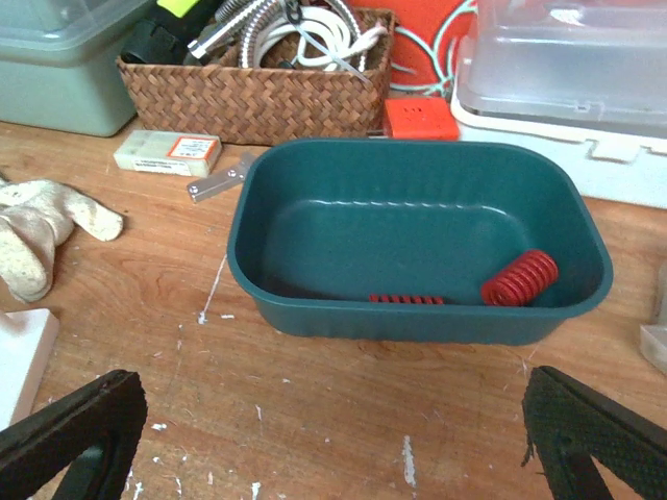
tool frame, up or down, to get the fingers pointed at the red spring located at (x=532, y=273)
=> down
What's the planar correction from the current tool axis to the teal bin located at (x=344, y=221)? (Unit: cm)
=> right: 0.7 cm, then down: 6.8 cm
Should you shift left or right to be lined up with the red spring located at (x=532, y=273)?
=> right
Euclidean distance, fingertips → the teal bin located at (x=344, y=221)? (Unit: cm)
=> roughly 27.0 cm
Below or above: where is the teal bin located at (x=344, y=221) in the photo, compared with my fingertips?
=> above
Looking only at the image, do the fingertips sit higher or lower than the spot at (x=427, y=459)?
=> higher
